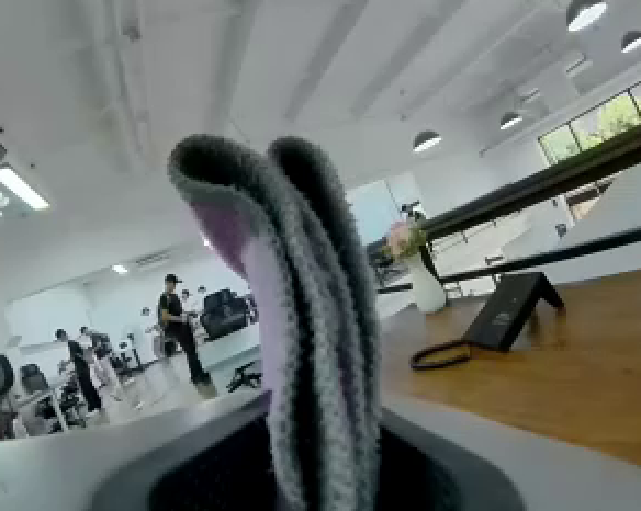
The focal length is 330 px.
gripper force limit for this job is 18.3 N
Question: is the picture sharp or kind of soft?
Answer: it's kind of soft, with the background details looking blurry.

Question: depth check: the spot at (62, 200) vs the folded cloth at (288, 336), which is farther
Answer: the spot at (62, 200)

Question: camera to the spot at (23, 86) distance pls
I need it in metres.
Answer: 2.69 m

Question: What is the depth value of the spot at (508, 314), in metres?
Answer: 0.73 m

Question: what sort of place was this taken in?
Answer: it's a big indoor room with a white ceiling, hanging lamps and a few people standing around.

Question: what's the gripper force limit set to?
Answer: the gripper force limit is 18.3 N.

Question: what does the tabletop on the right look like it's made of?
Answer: it looks like brown wood.

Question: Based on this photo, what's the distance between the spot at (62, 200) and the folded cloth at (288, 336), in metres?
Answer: 6.69 m

